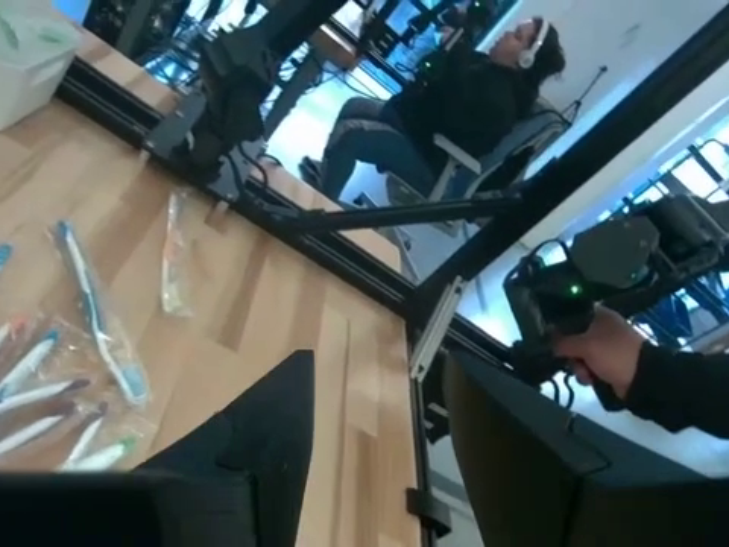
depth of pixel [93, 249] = 440 millimeters
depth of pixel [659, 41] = 3658 millimeters
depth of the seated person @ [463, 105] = 1939 millimeters
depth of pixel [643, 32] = 3661 millimeters
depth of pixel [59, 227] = 431 millimeters
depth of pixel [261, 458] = 60 millimeters
